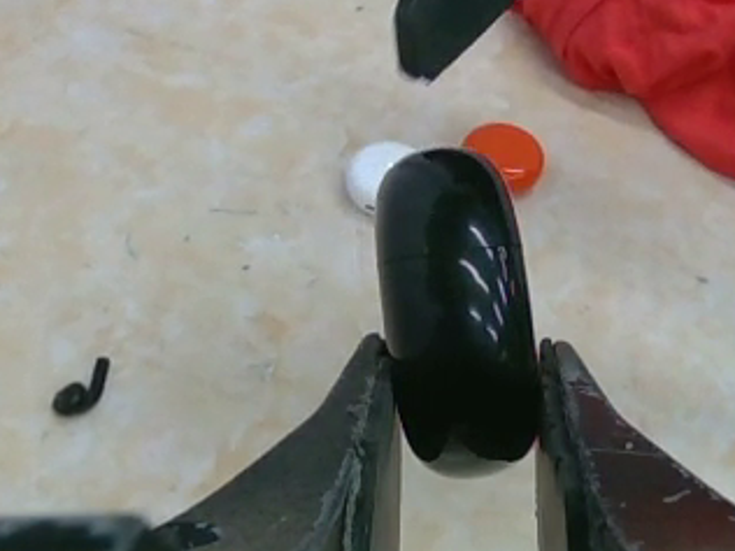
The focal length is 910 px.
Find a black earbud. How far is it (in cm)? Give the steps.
Position in the image: (454, 298)
Endpoints: (433, 149), (479, 472)
Size in the image = √((479 - 433)² + (472 - 149)²) = 326 px
Real size ≈ 4.5 cm
Depth = focal length · real size / size in the image = 910 · 4.5 / 326 = 12.6 cm
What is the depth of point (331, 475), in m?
0.092
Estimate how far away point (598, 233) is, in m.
0.519
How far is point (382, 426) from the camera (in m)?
0.112
